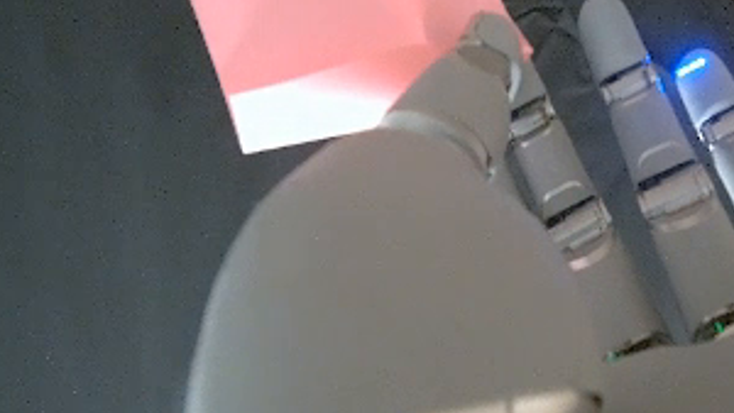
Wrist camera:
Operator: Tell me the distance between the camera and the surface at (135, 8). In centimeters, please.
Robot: Approximately 60.8 cm.
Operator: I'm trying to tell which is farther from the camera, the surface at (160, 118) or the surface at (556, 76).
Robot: The surface at (160, 118).
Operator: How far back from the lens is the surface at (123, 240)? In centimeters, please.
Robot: Approximately 63.1 cm.
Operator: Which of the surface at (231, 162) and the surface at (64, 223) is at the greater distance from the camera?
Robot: The surface at (64, 223).
